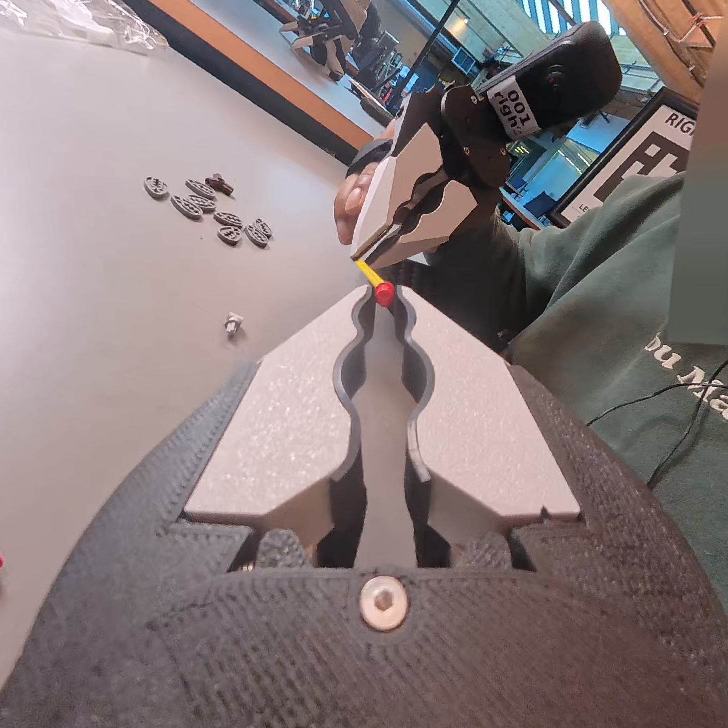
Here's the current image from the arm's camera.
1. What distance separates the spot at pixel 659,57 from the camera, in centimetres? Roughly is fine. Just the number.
414
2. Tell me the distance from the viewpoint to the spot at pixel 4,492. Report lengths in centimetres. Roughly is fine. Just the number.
13
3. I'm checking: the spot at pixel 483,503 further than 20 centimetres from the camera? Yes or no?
no
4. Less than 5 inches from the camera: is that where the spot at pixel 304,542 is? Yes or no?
yes
